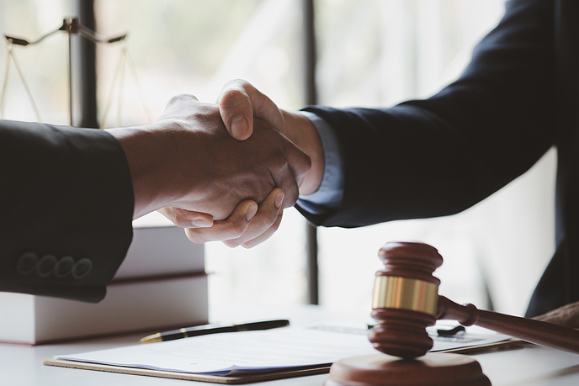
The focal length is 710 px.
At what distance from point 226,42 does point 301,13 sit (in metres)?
0.53

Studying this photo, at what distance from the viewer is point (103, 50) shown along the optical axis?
11.1ft

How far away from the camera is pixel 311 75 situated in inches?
166

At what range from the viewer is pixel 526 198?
339cm

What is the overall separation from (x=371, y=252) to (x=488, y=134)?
288 cm

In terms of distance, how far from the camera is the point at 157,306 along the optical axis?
116 centimetres

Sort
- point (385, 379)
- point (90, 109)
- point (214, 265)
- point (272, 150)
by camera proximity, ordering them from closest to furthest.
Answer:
point (385, 379), point (272, 150), point (90, 109), point (214, 265)

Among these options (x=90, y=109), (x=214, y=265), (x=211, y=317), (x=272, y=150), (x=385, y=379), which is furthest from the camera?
(x=214, y=265)

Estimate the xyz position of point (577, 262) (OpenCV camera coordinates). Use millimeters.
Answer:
(569, 138, 1370)

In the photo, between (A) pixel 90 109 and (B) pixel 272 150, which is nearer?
(B) pixel 272 150

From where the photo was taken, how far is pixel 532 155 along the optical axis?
154 centimetres

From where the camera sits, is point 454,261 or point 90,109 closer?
point 90,109

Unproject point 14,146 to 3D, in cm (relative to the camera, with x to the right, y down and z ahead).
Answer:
(-25, -4, 65)

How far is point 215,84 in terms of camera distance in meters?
3.96

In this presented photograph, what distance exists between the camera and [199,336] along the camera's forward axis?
0.98 metres

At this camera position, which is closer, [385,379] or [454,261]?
[385,379]

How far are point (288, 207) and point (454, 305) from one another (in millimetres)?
567

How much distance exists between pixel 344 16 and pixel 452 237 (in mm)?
1505

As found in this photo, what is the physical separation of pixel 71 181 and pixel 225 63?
3406 millimetres

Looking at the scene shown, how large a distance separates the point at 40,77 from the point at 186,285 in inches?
93.9

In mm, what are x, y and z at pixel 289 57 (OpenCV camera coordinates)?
(-1, -803, 4211)

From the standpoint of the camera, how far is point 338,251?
4303 mm

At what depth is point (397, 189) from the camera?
1259 millimetres
